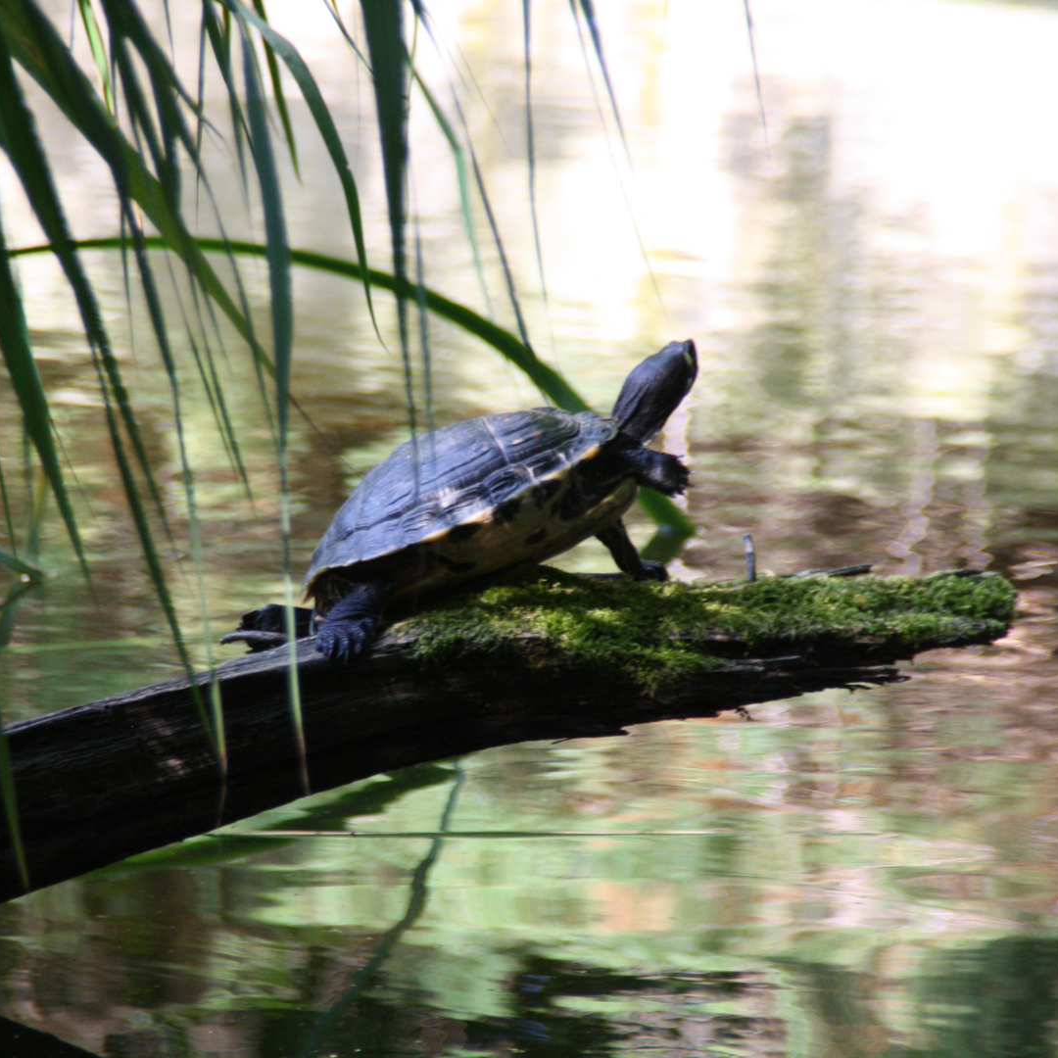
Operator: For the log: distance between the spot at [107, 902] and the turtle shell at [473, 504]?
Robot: 0.318 m
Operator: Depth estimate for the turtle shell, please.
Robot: 0.924 m
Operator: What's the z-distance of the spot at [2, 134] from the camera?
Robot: 0.470 m
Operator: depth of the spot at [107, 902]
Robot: 1.000 m
